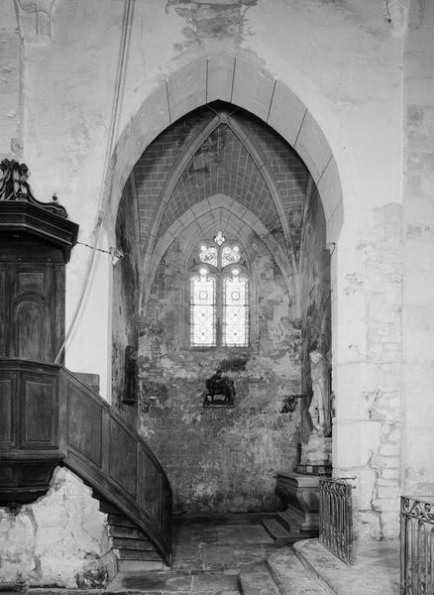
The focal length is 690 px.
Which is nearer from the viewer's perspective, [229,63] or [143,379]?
[229,63]

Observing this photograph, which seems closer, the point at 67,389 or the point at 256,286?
the point at 67,389

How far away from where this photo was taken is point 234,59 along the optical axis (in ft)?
26.8

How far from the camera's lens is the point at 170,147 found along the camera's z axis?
12.4 metres

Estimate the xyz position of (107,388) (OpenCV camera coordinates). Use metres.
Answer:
(-1.22, 1.01, 7.70)

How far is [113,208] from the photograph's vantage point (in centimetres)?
823

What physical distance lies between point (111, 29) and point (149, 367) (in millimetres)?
7173

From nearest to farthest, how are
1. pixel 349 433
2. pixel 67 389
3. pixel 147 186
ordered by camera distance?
1. pixel 67 389
2. pixel 349 433
3. pixel 147 186

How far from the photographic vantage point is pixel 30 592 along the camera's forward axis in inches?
275

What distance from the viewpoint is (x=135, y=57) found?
26.2 feet

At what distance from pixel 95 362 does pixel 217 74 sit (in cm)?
380

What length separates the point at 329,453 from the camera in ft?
35.0

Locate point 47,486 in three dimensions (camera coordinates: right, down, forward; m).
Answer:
(-1.60, 1.77, 6.52)

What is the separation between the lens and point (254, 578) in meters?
6.96

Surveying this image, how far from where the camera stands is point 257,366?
13695 mm

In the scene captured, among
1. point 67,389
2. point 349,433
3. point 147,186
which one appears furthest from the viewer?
point 147,186

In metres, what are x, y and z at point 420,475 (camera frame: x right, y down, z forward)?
(2.19, 1.92, 7.47)

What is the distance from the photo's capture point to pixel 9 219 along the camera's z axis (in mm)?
6324

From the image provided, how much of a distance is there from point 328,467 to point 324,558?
4.13 m

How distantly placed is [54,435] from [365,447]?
3.36 metres

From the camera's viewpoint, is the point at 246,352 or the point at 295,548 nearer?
the point at 295,548

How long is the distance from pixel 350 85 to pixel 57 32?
3.41 m

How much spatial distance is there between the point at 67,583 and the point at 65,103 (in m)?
5.17
